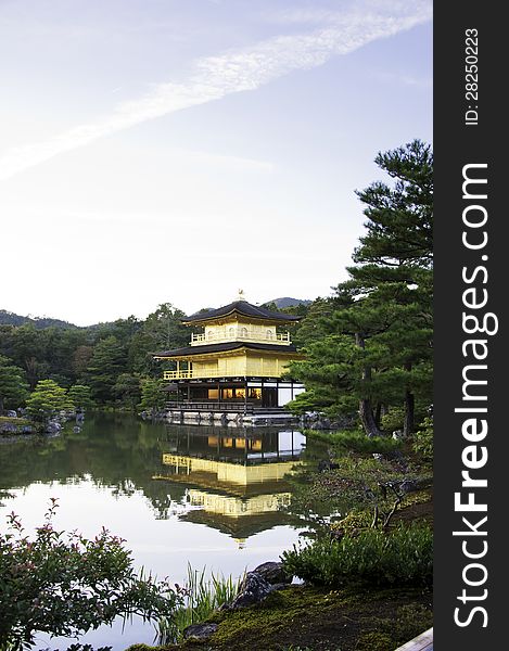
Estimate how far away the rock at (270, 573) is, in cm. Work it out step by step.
Edges: (262, 563), (289, 584)
Physical span ≈ 27.7 cm
Span in the image = √((289 − 262)² + (584 − 563)²) = 34 px
Focal length ≈ 600 px
Distance = focal length × physical span / span in the image = 600 × 27.7 / 34 = 488.8 cm
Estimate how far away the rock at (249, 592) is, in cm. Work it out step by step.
Edges: (255, 571), (233, 608)
Physical span ≈ 31.1 cm
Span in the image = √((255 − 233)² + (608 − 571)²) = 43 px
Distance = focal length × physical span / span in the image = 600 × 31.1 / 43 = 434.0 cm
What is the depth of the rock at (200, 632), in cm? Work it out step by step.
Edges: (184, 632), (216, 631)
Physical span ≈ 20.9 cm
Span in the image = √((216 − 184)² + (632 − 631)²) = 32 px
Distance = focal length × physical span / span in the image = 600 × 20.9 / 32 = 391.9 cm
